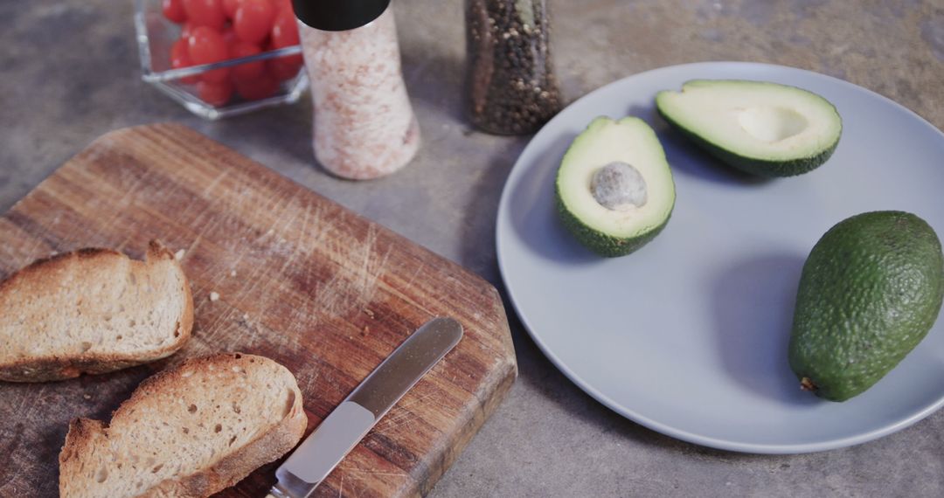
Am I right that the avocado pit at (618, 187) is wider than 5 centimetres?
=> no
